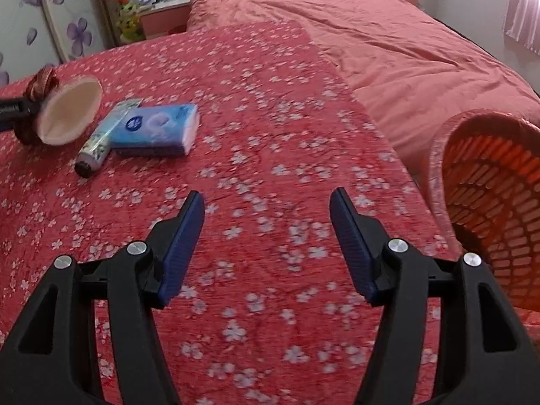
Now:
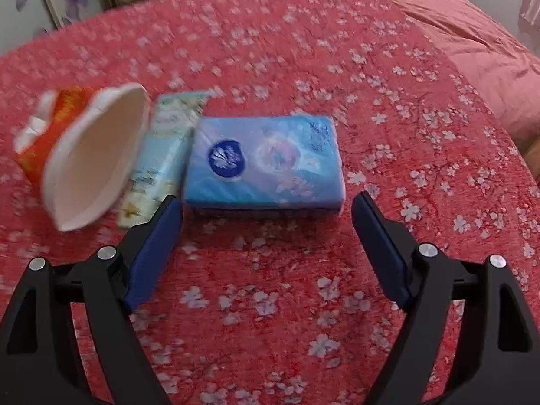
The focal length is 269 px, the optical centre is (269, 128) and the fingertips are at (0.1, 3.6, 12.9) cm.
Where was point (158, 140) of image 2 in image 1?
[108, 120]
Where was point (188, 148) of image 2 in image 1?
[120, 121]
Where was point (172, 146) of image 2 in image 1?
[113, 123]
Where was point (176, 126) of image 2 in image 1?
[119, 113]
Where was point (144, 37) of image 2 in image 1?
[118, 69]
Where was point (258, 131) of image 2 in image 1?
[154, 112]
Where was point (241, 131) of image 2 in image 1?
[147, 112]
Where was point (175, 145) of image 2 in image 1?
[116, 123]
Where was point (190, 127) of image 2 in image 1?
[126, 114]
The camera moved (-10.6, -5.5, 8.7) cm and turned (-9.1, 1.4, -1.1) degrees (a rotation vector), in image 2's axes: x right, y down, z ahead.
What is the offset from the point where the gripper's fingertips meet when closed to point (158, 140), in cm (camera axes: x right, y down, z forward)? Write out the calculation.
Same point in image 1: (108, 120)
Lens distortion: noticeable, but triangulation still works here
With the camera's turn undone = (108, 120) rotated by (9.1, -1.4, 1.1) degrees = (96, 73)
Parallax in y = 73 - 140 = -67 px
Pixels from centre = 73 - 128 = -55 px
Depth = (focal length × move down - pixels from centre × move ahead) / parallax = (269 × (-5.5) - (-55) × 8.7) / (-67) = (-1479.5 - (-478.5)) / (-67) = -1001 / (-67) = 14.9 cm
Right of the camera ≈ -6.5 cm
Down from the camera ≈ 0.7 cm
Offset = (right, down, depth) - fingertips = (-6.5, 0.7, 14.9) - (0.1, 3.6, 12.9) = (-6.6, -2.9, 2.0) cm
Would the fingertips close on that exact spot? no
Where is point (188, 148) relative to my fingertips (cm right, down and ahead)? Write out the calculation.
Same point in image 1: (120, 121)
Lens distortion: too large to triangulate
Depth ≈ 14.4 cm
Right of the camera ≈ -4.5 cm
Down from the camera ≈ 1.1 cm
Offset = (right, down, depth) - fingertips = (-4.5, 1.1, 14.4) - (0.1, 3.6, 12.9) = (-4.6, -2.5, 1.5) cm
Would the fingertips close on that exact spot? no
